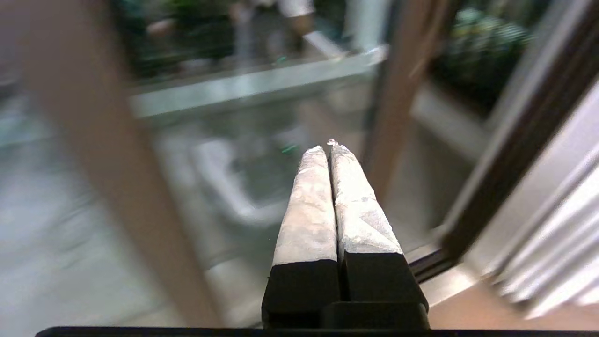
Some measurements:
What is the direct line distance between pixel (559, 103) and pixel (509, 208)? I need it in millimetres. 414 mm.
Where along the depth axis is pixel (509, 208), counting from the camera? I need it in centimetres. 105.1 cm.
